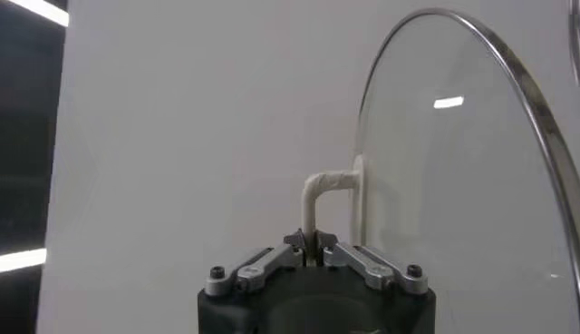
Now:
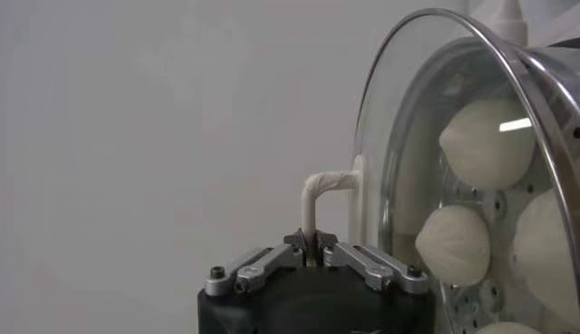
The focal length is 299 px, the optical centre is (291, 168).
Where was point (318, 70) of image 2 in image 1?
out of view
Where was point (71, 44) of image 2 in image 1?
out of view
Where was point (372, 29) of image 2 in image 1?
out of view
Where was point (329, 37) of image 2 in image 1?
out of view
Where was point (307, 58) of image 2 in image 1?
out of view
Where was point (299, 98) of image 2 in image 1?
out of view
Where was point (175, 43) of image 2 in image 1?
out of view
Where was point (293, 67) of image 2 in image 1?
out of view
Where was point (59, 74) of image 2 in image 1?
out of view
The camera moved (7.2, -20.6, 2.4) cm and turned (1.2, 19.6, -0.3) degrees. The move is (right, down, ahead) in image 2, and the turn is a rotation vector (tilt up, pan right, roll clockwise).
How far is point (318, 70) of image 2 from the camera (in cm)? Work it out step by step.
In image 1: out of view, so can't triangulate
Depth ≈ 60.7 cm
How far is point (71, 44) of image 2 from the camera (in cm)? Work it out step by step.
In image 1: out of view, so can't triangulate
Depth ≈ 58.7 cm
